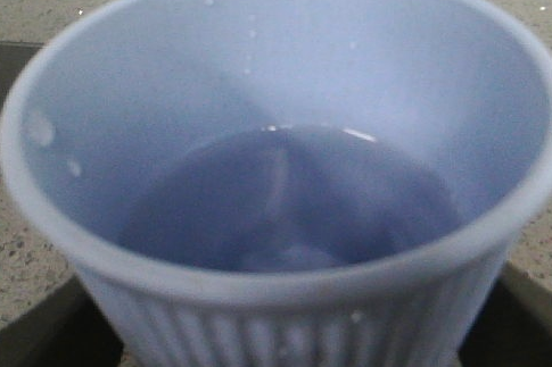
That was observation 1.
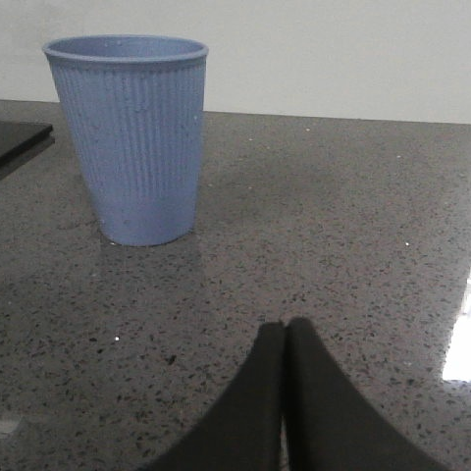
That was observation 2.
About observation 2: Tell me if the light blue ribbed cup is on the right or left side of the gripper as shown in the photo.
Left

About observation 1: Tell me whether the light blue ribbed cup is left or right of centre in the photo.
Right

